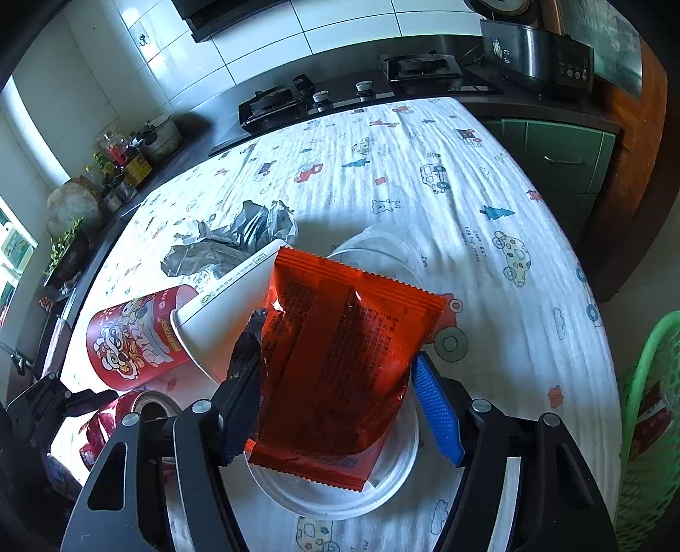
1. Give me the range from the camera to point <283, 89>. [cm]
62.1 cm
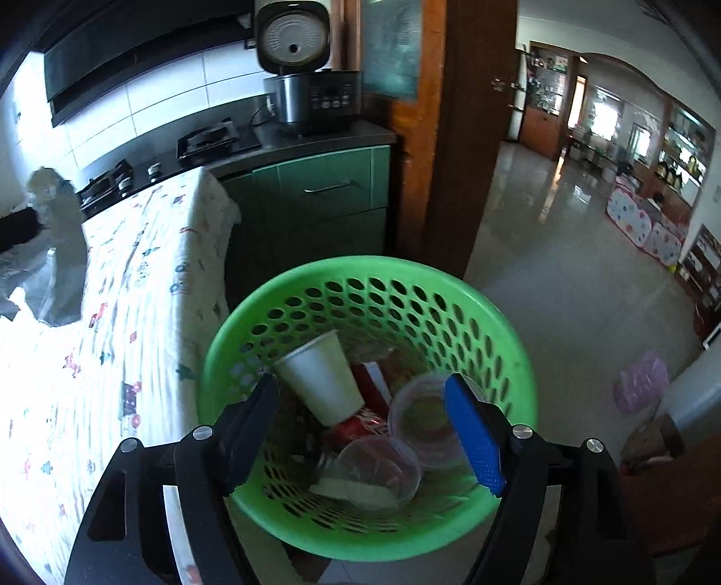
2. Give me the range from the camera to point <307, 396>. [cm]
25.6 cm
